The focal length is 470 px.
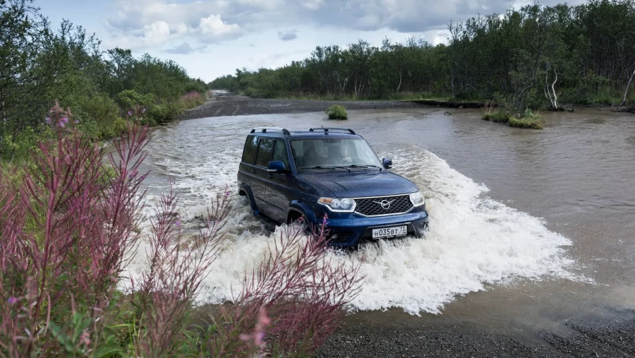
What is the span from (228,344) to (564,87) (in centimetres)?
5191

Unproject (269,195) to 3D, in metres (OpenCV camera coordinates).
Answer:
(-0.87, 0.29, 8.53)

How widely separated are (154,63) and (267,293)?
48341 mm

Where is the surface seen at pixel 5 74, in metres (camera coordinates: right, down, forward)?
(-8.68, -2.90, 13.15)

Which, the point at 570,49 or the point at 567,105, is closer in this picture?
the point at 567,105

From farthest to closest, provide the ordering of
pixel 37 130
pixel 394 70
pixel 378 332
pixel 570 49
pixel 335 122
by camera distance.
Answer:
pixel 394 70 > pixel 570 49 > pixel 335 122 > pixel 37 130 > pixel 378 332

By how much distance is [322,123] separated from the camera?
1389 inches

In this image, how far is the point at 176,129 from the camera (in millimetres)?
32156

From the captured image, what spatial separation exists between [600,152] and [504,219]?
10.7m

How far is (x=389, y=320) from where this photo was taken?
17.4 ft

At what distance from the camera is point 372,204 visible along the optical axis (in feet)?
22.2

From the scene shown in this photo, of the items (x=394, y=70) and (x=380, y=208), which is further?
(x=394, y=70)

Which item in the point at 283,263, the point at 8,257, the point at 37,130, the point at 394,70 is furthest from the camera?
the point at 394,70

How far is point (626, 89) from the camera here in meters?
38.9

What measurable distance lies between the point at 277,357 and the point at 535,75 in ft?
120

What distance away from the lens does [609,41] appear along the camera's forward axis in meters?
46.6

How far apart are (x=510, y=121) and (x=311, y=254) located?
29682 millimetres

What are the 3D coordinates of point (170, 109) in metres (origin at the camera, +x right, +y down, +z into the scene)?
(-12.61, -5.99, 40.56)

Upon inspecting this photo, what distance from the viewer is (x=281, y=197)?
7945mm

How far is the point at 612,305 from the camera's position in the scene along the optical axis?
5727 mm

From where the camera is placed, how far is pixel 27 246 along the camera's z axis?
198cm

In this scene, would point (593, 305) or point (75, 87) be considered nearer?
point (593, 305)

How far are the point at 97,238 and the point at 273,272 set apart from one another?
2.98 feet
